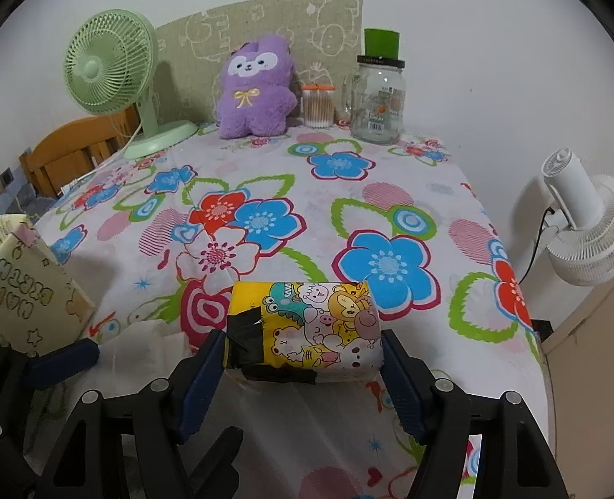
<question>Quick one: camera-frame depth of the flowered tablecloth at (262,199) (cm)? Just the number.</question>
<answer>24.6</answer>
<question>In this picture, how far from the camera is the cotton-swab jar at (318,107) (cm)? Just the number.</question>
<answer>39.8</answer>
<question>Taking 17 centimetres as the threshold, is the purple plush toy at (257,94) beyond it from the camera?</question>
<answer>Yep.</answer>
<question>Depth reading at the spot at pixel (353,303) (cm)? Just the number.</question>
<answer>12.1</answer>
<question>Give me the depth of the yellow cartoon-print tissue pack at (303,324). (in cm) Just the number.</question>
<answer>11.3</answer>
